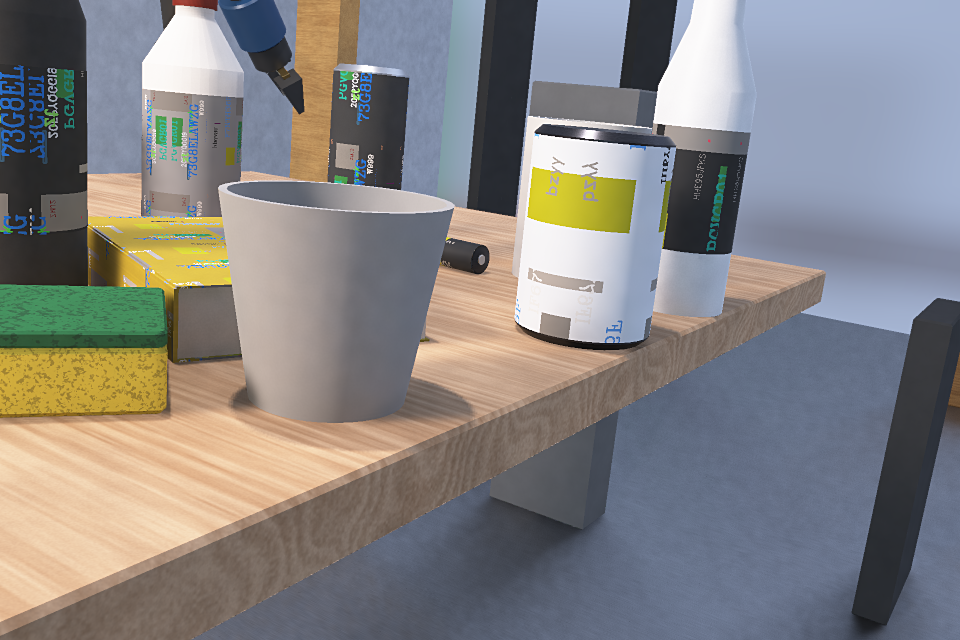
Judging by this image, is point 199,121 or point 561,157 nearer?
point 561,157

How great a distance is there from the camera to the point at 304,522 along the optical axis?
279 mm

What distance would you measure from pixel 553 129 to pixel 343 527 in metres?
0.246

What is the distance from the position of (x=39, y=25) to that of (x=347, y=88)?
247mm

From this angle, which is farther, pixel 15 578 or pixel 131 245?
pixel 131 245

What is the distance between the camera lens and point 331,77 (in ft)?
6.119

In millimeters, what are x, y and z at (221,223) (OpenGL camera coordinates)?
(-155, 58, -551)

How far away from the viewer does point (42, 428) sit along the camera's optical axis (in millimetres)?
307

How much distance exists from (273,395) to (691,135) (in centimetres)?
32.6

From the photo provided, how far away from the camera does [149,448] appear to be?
0.300 meters

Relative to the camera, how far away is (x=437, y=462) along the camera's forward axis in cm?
33.6

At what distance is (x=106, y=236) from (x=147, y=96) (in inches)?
7.68

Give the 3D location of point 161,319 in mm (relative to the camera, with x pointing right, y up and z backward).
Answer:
(-117, 0, -337)

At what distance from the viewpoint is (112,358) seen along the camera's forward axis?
31.8 centimetres

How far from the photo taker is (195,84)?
623 millimetres

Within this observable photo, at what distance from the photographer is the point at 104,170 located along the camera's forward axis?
364.4 cm
